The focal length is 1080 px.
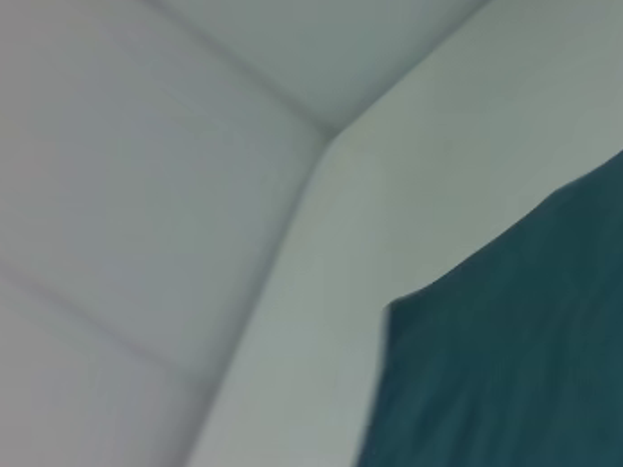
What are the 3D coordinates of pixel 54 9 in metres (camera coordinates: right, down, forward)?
(-0.264, -0.231, 1.149)

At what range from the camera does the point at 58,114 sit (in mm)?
1114

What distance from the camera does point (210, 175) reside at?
1204mm

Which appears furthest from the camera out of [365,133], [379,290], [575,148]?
[365,133]

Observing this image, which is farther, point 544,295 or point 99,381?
point 99,381

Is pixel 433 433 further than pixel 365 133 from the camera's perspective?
No

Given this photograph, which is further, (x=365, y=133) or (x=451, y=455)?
(x=365, y=133)

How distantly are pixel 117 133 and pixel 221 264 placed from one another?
175mm

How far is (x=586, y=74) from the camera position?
2.552 ft

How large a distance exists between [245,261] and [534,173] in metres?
0.505

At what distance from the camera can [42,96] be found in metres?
1.110

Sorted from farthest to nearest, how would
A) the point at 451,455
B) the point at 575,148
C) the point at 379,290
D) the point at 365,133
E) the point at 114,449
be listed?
the point at 365,133 > the point at 114,449 > the point at 379,290 > the point at 575,148 > the point at 451,455

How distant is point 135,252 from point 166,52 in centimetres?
23.9

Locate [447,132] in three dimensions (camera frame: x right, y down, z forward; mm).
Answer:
(123, -92, 976)

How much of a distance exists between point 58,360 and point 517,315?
535mm

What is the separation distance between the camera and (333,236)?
109.0 cm

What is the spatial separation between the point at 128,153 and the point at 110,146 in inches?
0.78

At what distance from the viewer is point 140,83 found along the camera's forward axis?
1.182 m

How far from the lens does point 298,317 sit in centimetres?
102.3

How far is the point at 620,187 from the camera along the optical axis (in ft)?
2.055

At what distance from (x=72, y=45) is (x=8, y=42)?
0.068 metres

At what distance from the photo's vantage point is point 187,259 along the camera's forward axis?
1151 millimetres

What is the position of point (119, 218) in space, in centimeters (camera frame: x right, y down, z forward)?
(-19.4, -1.6, 111.9)
